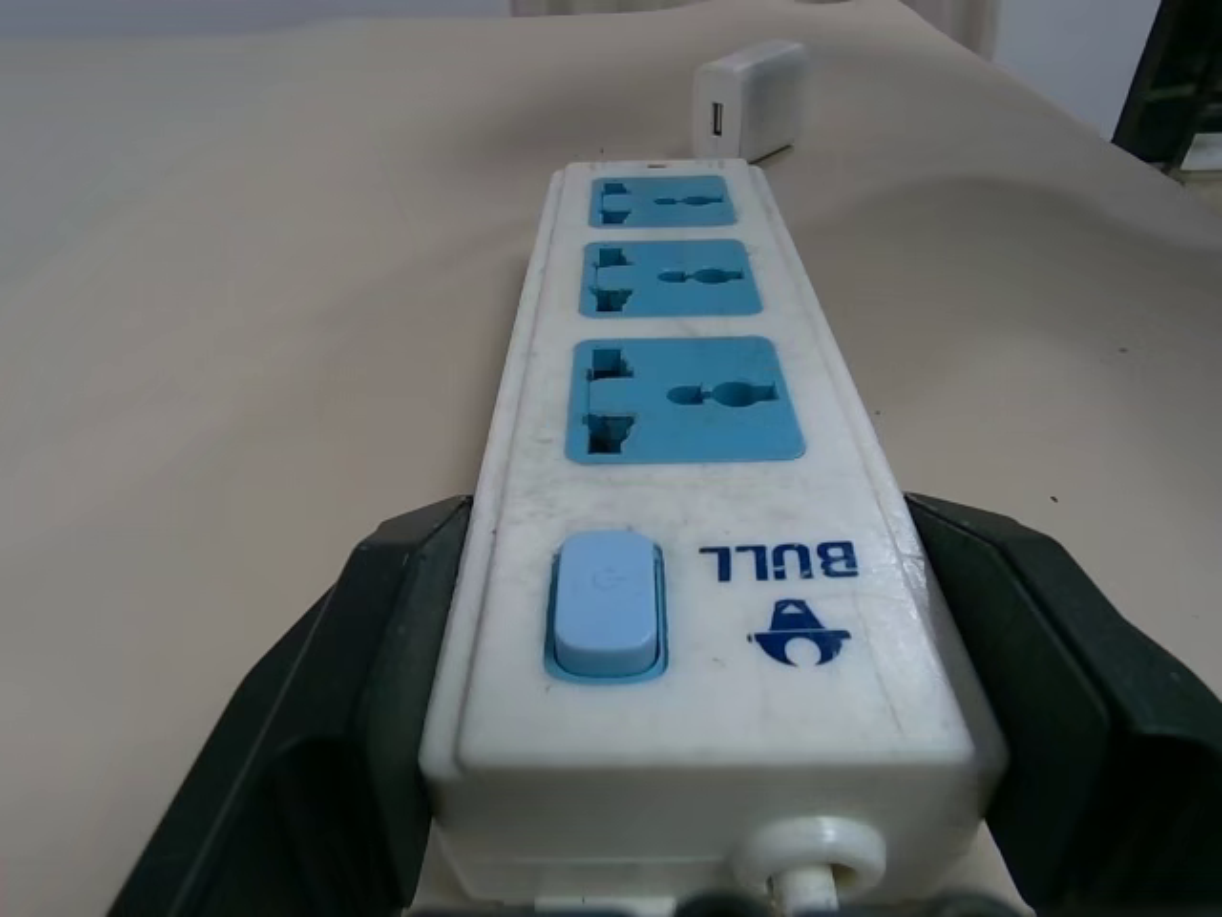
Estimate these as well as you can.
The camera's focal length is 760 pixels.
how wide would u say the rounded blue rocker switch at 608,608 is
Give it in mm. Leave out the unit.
12

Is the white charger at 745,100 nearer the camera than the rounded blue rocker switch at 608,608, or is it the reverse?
rounded blue rocker switch

